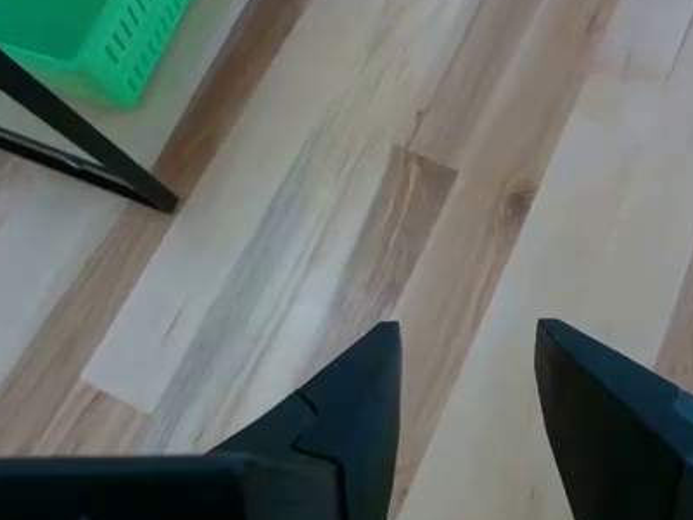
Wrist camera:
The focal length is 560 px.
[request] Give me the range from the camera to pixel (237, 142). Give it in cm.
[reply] 33.1 cm
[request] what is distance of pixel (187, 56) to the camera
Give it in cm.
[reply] 30.5 cm
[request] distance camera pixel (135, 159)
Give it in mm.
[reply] 298 mm
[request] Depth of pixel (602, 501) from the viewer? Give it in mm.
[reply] 74 mm
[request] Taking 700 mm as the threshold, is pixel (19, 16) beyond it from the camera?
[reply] no
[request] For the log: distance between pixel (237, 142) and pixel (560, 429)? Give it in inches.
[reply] 10.9 in
